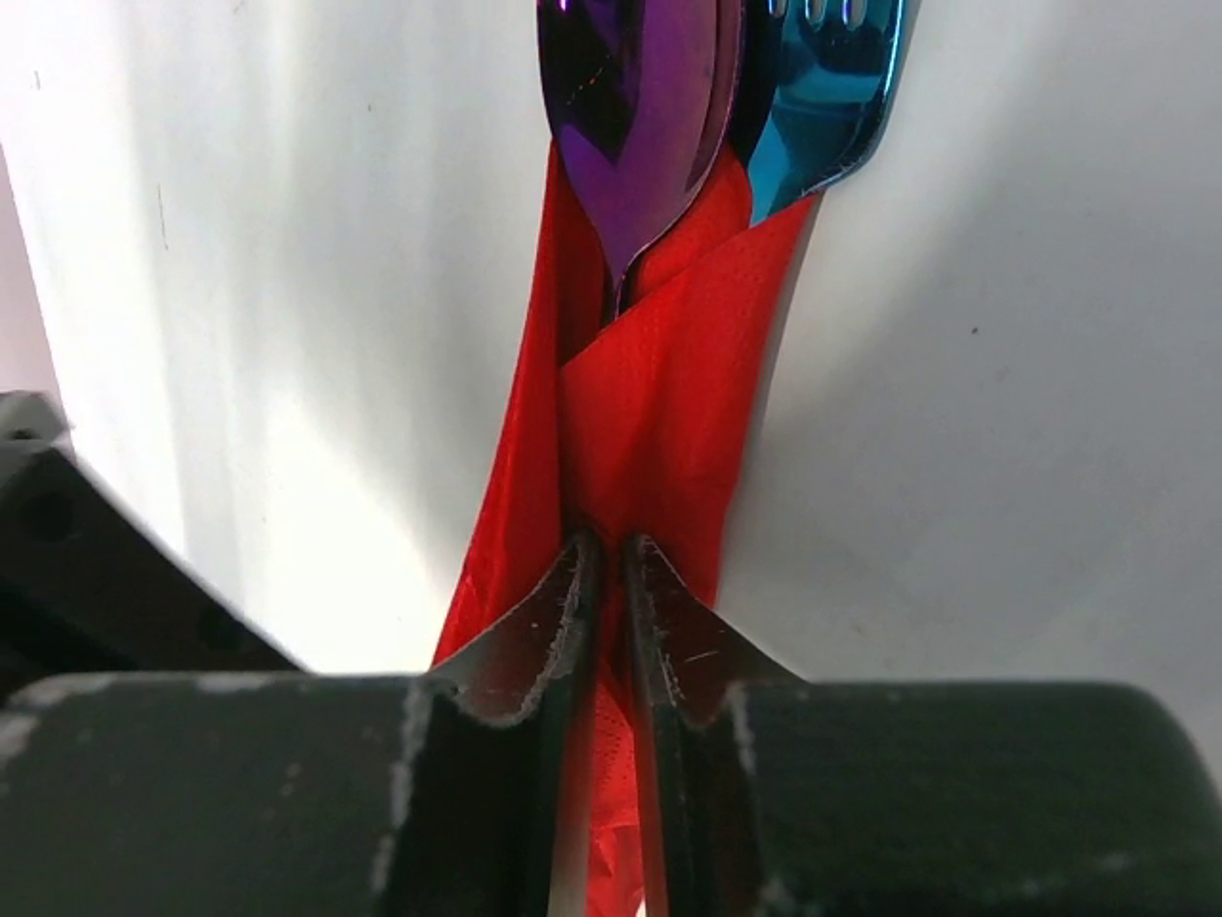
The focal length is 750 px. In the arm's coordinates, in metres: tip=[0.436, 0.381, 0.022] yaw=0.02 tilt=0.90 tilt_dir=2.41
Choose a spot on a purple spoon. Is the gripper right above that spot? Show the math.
Purple spoon: pixel (638, 75)
Going straight down, the gripper lands at: (613, 548)
Error right in the picture ≈ 0.013 m
Error up in the picture ≈ 0.083 m
Picture right, in the arm's axes = (cos(yaw), sin(yaw)) = (cos(0.02), sin(0.02)) = (1.000, 0.020)
Picture up, in the arm's axes = (-sin(yaw), cos(yaw)) = (-0.020, 1.000)
Move = error right × picture right + error up × picture up = 0.013 × (1.000, 0.020) + 0.083 × (-0.020, 1.000) = (0.011, 0.083) m
New position = tip + move = (0.436, 0.381) + (0.011, 0.083) = (0.447, 0.464) m
Distance to move = √(0.011² + 0.083²) = 0.084 m
Lined up (within 0.02 m)? 0.084 ≥ 0.02, so no
